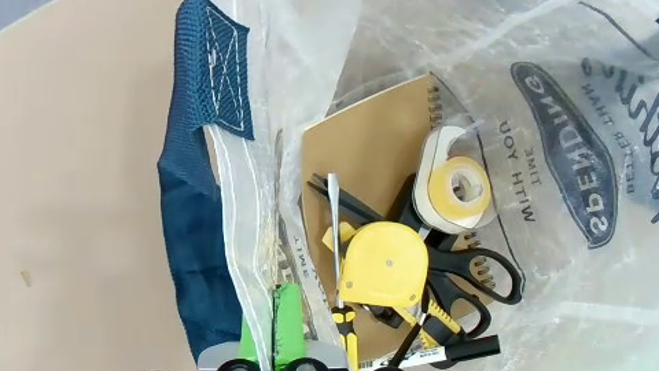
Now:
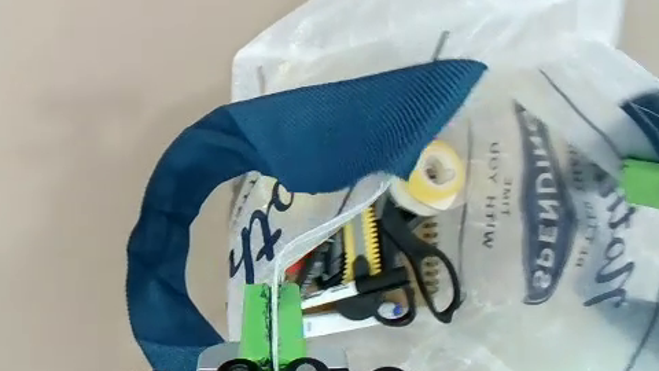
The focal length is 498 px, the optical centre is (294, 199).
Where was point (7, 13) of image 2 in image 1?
[18, 121]
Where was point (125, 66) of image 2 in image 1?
[150, 158]
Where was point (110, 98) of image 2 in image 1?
[140, 193]
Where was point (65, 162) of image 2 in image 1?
[104, 265]
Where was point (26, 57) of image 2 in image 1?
[46, 163]
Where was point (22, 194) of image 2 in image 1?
[65, 304]
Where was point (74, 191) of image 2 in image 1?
[119, 293]
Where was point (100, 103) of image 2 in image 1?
[131, 200]
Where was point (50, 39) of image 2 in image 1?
[67, 142]
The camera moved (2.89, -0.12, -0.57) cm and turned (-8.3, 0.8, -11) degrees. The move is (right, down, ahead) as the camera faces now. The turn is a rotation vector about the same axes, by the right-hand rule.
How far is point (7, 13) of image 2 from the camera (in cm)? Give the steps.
Same point in image 1: (18, 121)
Lens distortion: too large to triangulate
Depth by eye: about 33.3 cm
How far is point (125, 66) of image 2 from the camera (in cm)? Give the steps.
Same point in image 1: (150, 158)
Lens distortion: too large to triangulate
Depth by eye: about 36.2 cm
